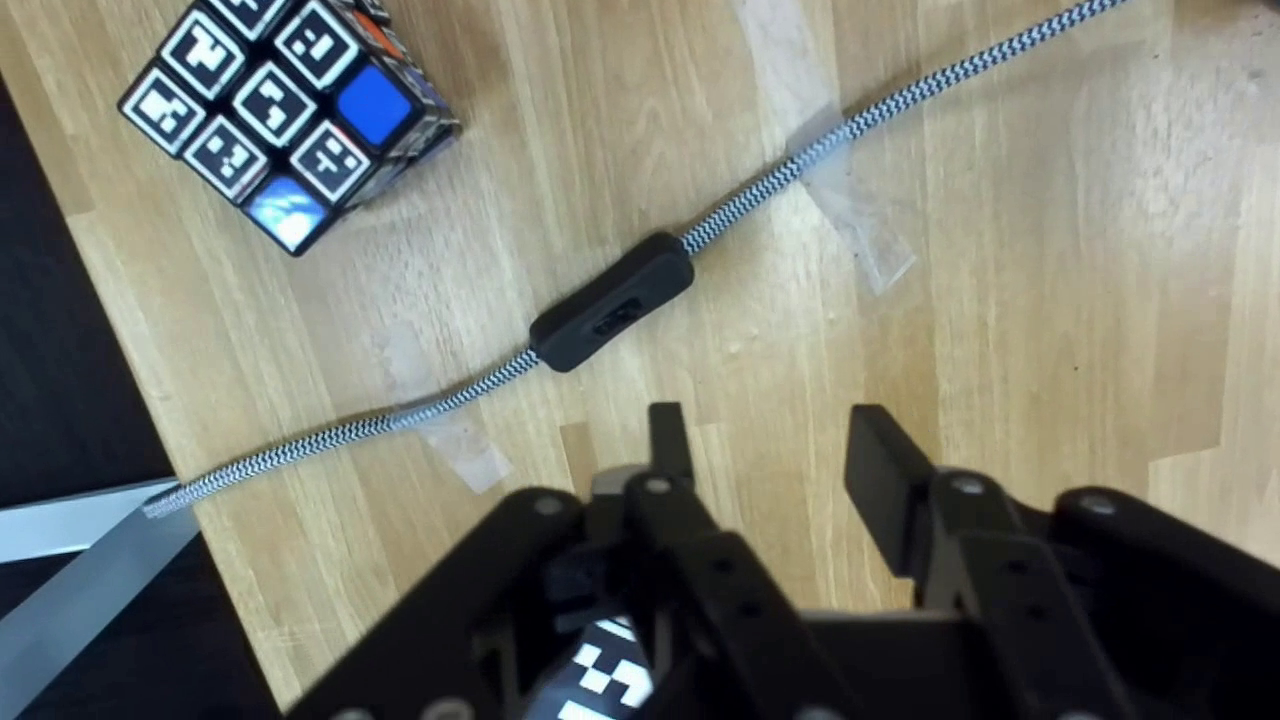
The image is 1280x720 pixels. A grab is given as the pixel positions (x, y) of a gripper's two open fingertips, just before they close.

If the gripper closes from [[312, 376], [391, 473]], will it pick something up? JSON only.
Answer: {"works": true}

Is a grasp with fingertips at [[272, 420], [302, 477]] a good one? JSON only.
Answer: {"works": true}

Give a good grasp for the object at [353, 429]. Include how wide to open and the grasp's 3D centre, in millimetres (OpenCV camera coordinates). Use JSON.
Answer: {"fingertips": [[353, 388], [385, 454]], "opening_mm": 27, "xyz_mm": [-97, 21, 264]}

